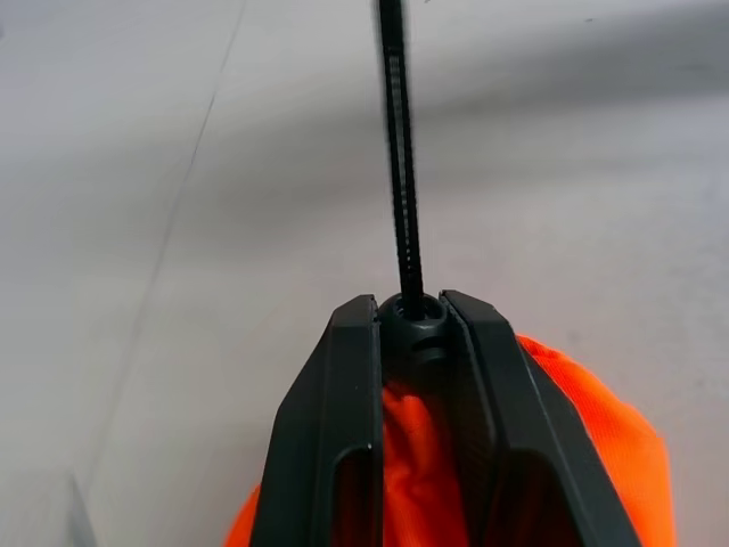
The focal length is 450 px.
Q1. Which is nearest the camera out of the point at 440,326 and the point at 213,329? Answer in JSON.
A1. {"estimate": "point at 440,326"}

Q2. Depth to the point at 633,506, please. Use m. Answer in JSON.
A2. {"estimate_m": 0.074}

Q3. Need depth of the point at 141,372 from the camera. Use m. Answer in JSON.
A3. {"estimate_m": 0.154}

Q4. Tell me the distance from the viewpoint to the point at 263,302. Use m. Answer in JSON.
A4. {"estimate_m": 0.159}

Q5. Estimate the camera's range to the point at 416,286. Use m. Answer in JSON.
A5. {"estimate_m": 0.088}

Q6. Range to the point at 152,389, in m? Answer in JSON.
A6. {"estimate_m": 0.150}

